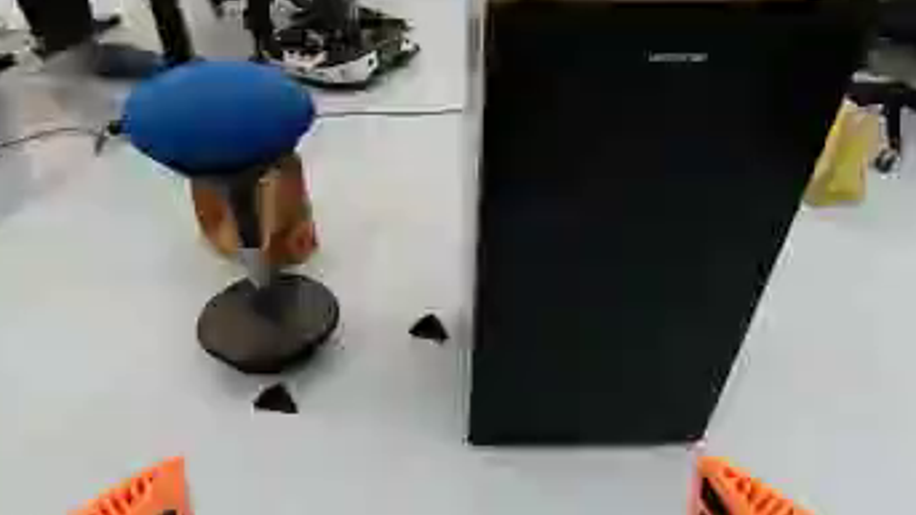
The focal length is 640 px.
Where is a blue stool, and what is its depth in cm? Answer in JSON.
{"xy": [214, 121], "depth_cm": 105.6}
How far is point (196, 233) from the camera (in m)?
1.825
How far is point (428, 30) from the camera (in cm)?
324.3
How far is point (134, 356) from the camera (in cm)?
143.7
